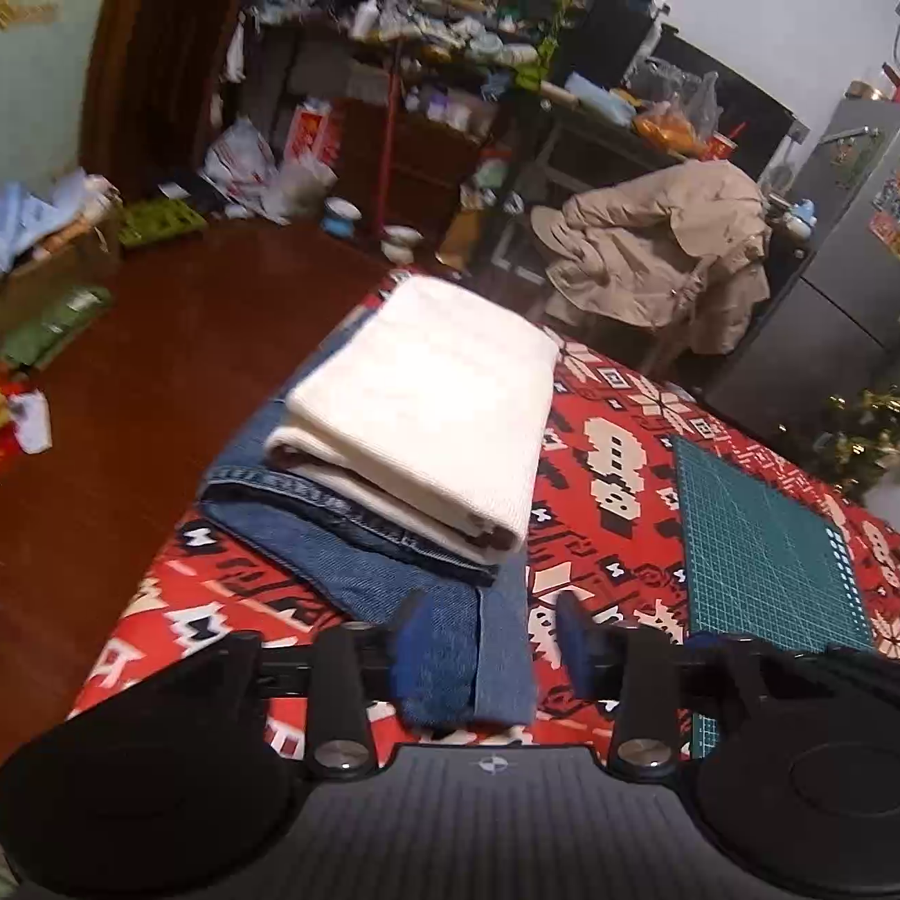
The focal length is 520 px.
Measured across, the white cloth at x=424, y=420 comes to 0.13 m.
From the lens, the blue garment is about 0.25 m away.
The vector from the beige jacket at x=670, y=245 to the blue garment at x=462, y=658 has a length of 1.05 m.
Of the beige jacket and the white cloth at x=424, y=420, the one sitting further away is the beige jacket.
